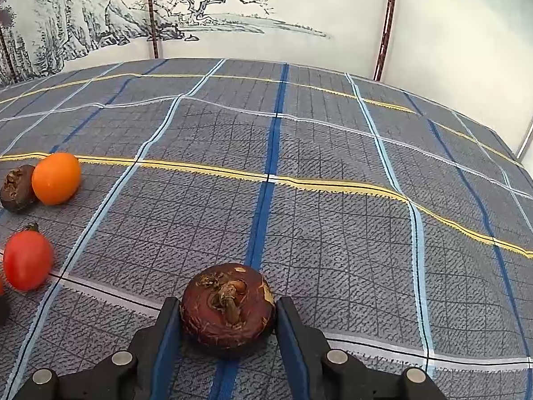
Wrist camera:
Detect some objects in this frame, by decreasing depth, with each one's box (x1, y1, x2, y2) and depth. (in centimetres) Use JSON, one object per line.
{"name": "red tomato", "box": [3, 230, 53, 291], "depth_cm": 11.9}
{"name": "small brown round nut", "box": [181, 263, 274, 357], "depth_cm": 10.1}

